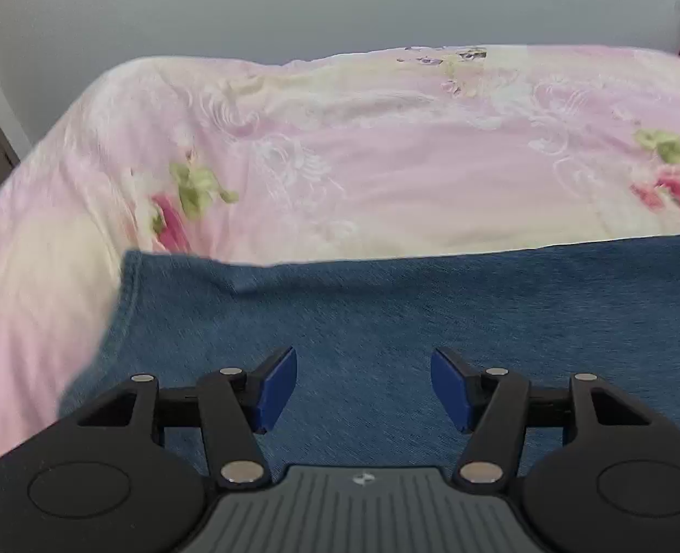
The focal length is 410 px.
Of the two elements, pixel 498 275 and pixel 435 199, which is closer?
pixel 498 275

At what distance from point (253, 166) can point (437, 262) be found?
0.850 ft

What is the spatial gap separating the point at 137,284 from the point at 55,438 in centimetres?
29.1

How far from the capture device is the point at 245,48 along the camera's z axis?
4.841ft

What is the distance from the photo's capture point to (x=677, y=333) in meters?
0.239

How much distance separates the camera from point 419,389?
274 millimetres

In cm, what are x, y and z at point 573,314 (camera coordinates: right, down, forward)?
(17.4, 3.0, 27.0)

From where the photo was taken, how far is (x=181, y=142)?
17.86 inches

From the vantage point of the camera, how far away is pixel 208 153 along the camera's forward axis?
0.467 m

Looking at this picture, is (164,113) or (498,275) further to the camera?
(164,113)

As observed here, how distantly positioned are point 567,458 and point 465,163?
0.362 m

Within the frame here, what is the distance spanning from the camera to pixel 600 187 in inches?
12.99

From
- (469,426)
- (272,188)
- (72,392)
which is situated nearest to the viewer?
(469,426)

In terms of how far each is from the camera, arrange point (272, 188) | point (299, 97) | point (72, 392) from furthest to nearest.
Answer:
1. point (299, 97)
2. point (272, 188)
3. point (72, 392)

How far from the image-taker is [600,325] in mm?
261

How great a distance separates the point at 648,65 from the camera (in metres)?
0.501

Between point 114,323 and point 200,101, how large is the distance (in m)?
0.347

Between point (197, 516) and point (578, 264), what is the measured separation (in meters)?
0.314

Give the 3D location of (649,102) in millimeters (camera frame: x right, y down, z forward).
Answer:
(453, -252, 429)

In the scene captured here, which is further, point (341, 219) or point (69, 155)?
point (69, 155)

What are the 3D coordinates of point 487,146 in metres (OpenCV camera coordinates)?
(0.154, -0.136, 0.393)

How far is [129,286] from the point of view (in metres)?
0.321

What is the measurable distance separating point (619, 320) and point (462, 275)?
5.25 inches
